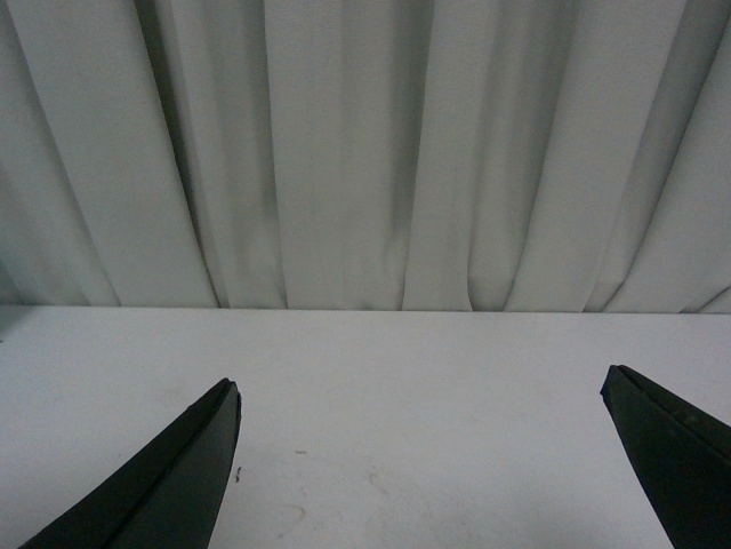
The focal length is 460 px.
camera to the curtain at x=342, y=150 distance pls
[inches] 17.4 inches
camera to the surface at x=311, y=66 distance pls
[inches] 15.4 inches
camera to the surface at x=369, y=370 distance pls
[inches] 19.3 inches
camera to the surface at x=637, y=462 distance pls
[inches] 3.5 inches
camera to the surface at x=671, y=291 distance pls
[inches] 21.6 inches
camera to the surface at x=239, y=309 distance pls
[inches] 23.0 inches
